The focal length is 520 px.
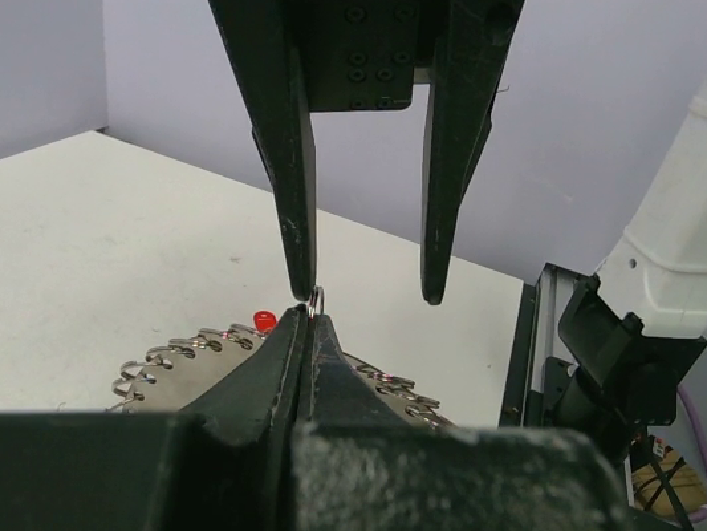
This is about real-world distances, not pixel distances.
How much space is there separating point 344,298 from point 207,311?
0.148m

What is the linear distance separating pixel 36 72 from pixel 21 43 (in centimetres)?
4.5

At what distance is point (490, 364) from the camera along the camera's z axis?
52.9cm

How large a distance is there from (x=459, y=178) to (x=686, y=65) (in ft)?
1.825

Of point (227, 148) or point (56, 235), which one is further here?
point (227, 148)

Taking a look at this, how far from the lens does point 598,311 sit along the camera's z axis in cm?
39.1

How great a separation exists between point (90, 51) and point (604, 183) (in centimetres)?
76.3

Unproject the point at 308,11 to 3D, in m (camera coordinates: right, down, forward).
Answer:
(-0.011, -0.065, 0.131)

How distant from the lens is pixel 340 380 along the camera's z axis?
94 millimetres

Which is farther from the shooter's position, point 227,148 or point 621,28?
point 227,148

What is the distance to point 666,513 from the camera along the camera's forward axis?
0.420 m

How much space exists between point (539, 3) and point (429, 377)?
425 millimetres

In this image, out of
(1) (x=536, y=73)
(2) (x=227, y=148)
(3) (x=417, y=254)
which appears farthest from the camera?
(2) (x=227, y=148)

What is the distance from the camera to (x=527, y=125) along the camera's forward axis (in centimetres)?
64.4

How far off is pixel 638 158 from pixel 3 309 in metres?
0.690

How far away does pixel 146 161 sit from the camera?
76.6cm

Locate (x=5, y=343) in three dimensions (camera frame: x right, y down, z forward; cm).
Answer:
(-29.4, 6.6, 42.3)

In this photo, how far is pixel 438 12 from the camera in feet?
0.438

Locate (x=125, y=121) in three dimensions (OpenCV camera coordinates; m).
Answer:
(-0.384, -0.242, 0.855)

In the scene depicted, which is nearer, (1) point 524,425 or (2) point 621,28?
(1) point 524,425

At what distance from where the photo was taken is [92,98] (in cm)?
82.2

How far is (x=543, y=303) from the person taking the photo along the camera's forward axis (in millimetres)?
648

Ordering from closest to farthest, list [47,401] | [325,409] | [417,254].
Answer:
[325,409] → [47,401] → [417,254]
